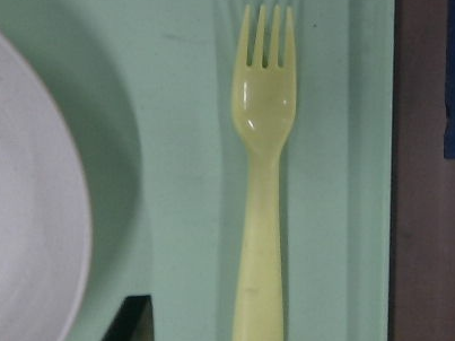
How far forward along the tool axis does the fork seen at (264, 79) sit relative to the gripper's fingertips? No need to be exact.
0.05 m or so.

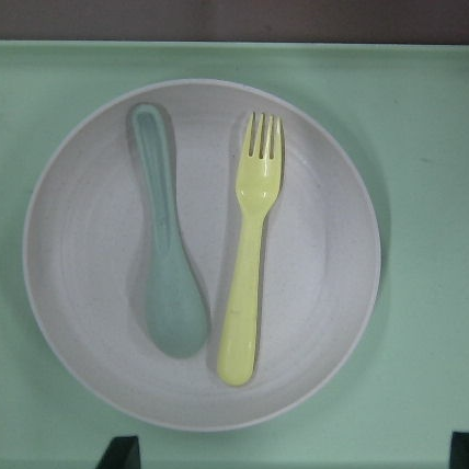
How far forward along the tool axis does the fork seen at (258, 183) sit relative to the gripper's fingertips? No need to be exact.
0.11 m or so.

